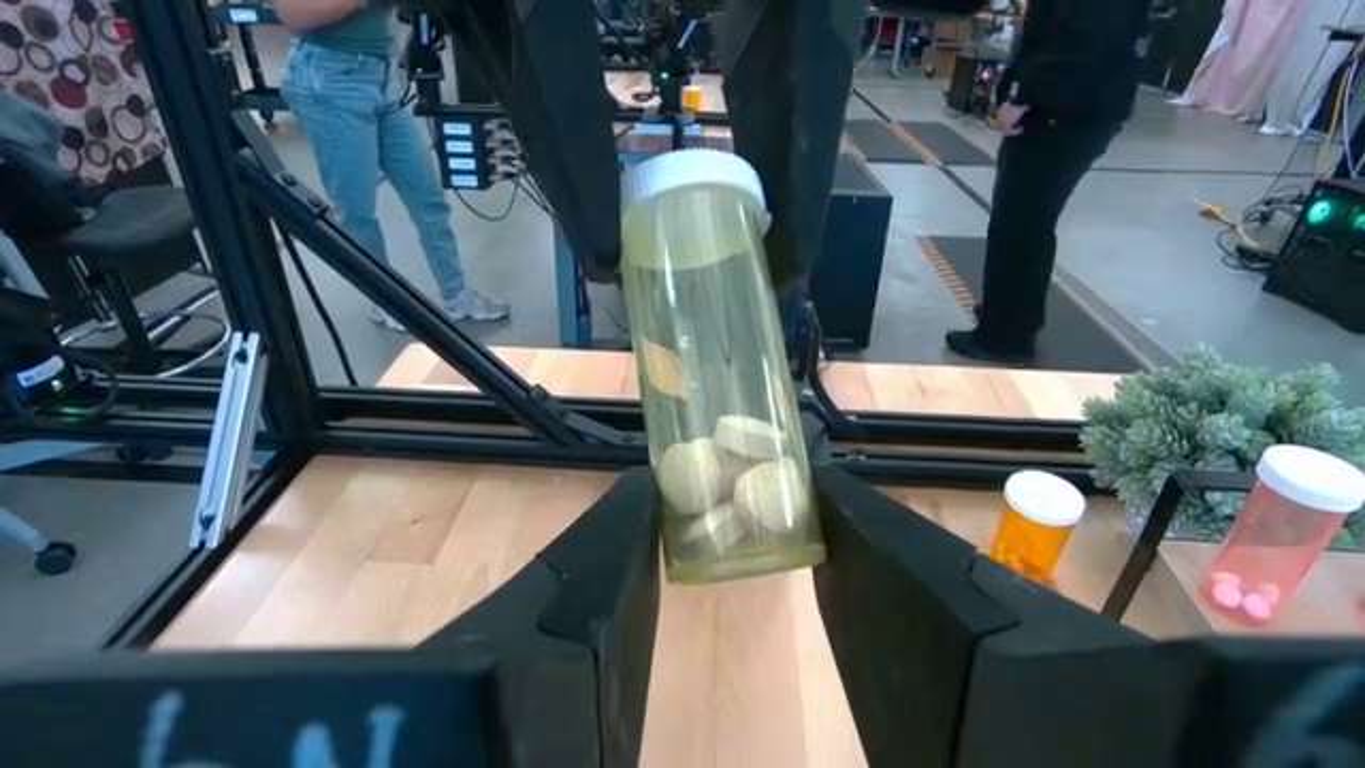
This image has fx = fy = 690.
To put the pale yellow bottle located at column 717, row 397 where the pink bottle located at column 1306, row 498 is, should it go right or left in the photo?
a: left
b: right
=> b: right
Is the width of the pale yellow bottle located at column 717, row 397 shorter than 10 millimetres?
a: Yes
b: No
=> b: No
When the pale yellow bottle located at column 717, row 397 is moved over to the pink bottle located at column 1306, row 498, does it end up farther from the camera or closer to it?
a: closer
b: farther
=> b: farther
